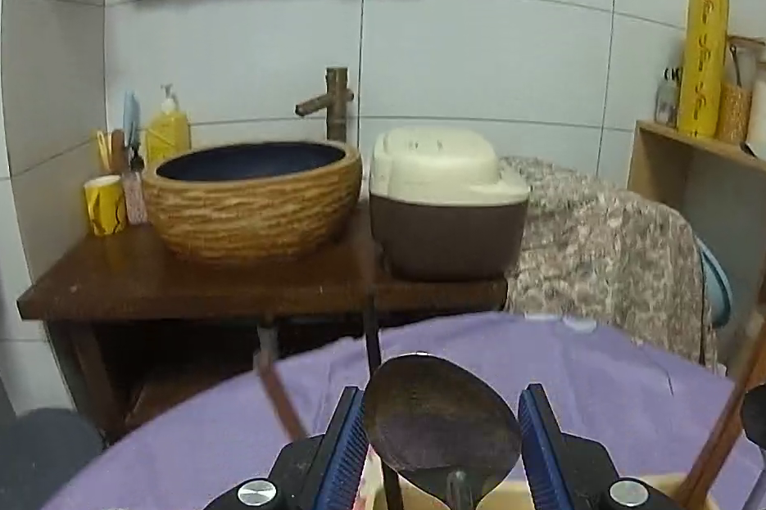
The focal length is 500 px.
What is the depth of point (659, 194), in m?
1.260
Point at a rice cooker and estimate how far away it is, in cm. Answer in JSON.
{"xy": [445, 204], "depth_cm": 64.3}
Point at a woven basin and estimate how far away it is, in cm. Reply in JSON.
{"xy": [236, 204], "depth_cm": 64.5}
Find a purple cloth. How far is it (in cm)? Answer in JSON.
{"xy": [645, 403], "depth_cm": 46.1}
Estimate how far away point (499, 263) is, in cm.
73.7
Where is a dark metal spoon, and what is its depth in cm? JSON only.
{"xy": [436, 421], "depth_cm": 12.0}
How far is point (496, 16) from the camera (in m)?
1.018
